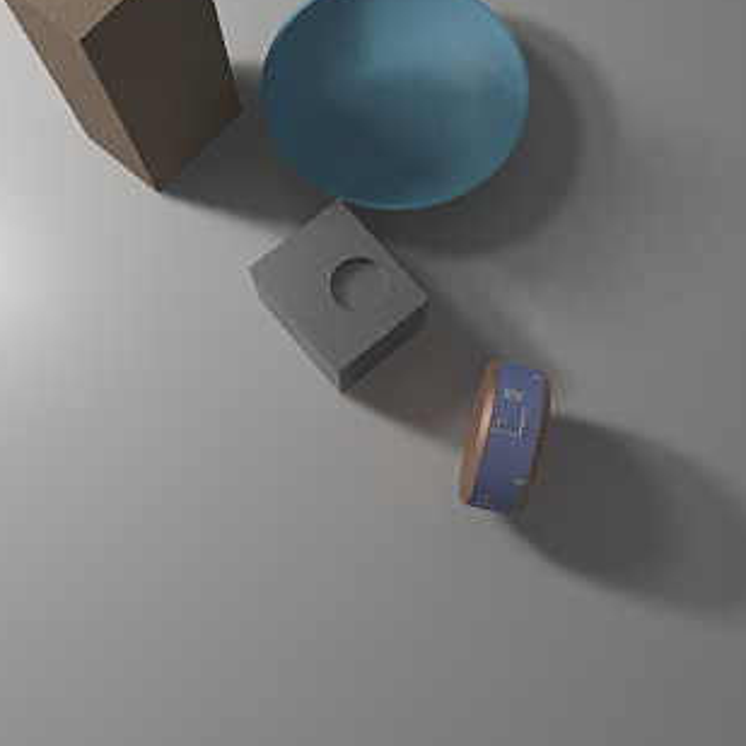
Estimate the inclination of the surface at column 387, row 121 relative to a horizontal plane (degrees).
0 degrees.
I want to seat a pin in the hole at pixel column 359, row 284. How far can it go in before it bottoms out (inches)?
0.3 inches.
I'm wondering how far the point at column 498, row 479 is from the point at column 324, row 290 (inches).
5.8 inches.
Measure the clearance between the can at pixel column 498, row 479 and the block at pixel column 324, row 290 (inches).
2.0 inches.
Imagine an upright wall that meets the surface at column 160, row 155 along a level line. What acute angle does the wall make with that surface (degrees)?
0 degrees.
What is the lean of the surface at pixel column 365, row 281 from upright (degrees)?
89 degrees.
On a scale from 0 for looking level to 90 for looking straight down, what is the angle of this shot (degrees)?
76 degrees.
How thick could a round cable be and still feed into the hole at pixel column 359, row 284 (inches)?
1.4 inches.
